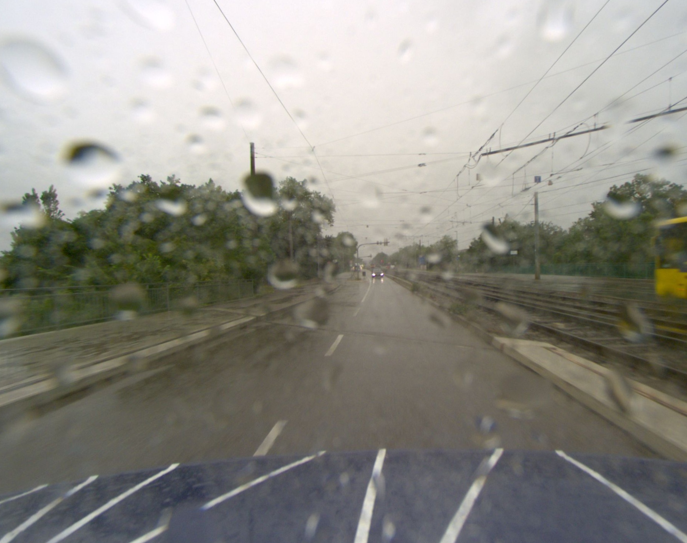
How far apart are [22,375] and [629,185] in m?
61.9

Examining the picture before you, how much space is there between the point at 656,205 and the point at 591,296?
4539cm

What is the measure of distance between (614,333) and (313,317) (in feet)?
31.9

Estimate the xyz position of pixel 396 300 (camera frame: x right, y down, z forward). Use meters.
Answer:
(2.99, 1.62, 18.73)

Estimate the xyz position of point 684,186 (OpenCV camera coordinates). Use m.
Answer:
(47.41, -11.86, 42.87)

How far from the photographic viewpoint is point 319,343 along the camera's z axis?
8.53m

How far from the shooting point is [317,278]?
61913 mm

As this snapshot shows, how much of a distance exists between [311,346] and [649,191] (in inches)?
2517

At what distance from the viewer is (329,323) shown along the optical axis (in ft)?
38.9

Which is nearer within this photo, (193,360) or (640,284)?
(193,360)

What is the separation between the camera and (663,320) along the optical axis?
892 cm

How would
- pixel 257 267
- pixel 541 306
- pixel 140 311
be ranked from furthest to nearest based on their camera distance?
1. pixel 257 267
2. pixel 140 311
3. pixel 541 306

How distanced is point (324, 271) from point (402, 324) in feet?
193

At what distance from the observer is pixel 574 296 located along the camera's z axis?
51.1ft

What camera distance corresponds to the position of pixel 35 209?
130 ft

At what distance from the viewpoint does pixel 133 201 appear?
29.4 m

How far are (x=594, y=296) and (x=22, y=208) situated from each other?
168 ft

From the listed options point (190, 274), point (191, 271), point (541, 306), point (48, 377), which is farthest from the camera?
point (191, 271)

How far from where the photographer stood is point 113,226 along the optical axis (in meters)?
24.9

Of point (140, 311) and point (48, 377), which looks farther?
point (140, 311)

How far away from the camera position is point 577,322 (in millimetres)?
8359

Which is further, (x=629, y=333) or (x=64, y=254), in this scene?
(x=64, y=254)

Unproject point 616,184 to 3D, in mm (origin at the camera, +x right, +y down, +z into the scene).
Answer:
(40975, -13047, 47435)
